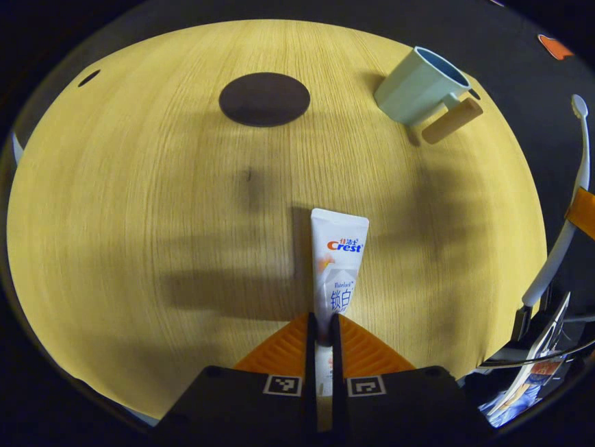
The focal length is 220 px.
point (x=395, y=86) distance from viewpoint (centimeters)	17.2
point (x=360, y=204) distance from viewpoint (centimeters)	17.9
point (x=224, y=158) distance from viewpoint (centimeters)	16.6
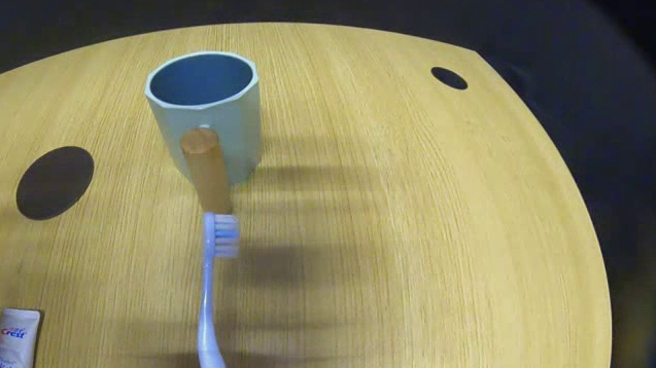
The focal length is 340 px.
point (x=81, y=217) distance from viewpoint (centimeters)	21.4
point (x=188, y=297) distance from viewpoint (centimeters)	19.5
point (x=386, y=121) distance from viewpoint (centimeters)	33.7
